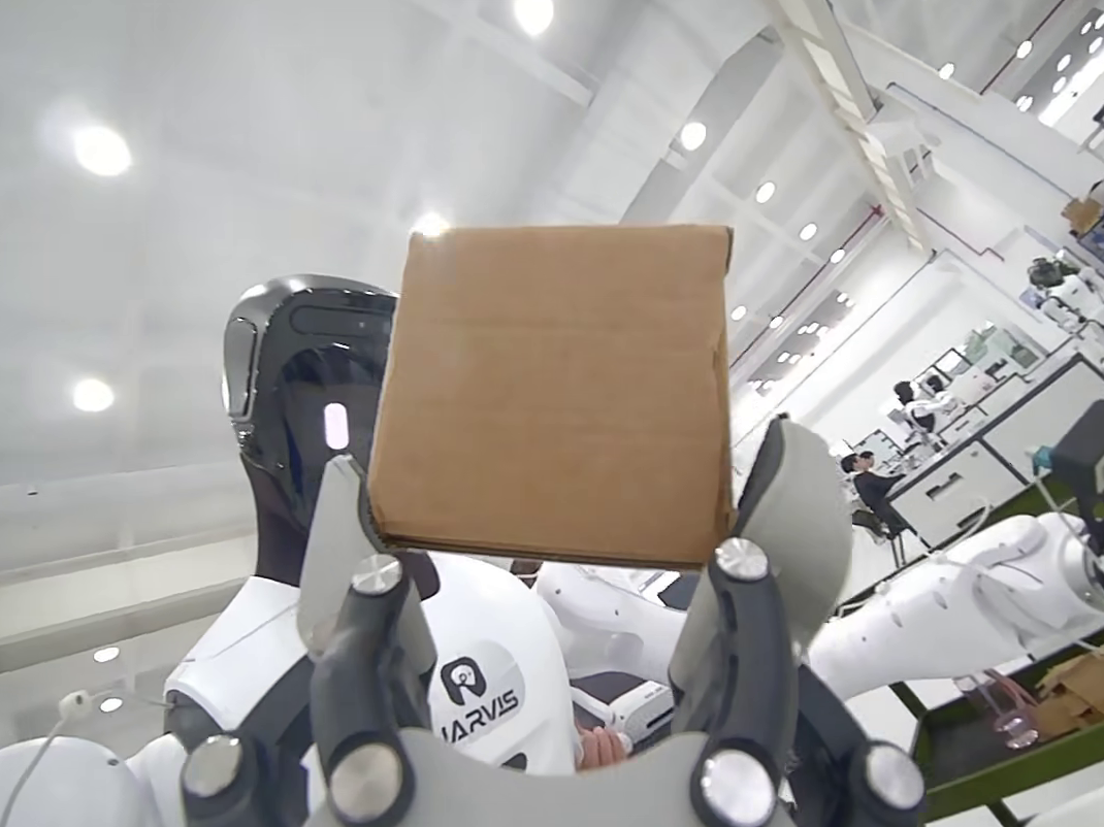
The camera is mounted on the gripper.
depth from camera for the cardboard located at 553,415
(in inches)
4.4 in
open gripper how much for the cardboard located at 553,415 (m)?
0.079 m
